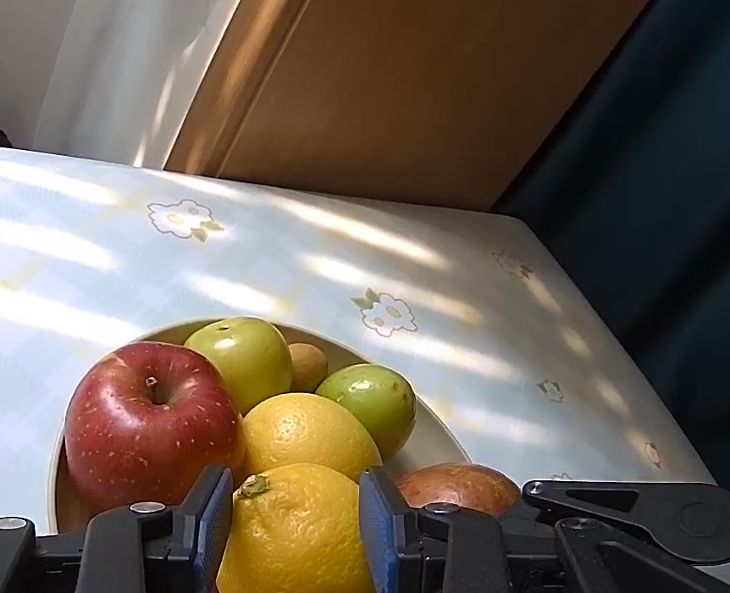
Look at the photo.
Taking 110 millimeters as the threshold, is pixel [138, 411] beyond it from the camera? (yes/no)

yes

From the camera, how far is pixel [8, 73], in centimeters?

83.6 centimeters

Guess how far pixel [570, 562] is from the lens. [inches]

3.4 inches

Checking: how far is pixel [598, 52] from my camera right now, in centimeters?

52.4 centimeters

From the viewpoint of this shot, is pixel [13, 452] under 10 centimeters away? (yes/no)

no

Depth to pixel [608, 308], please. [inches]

25.3 inches

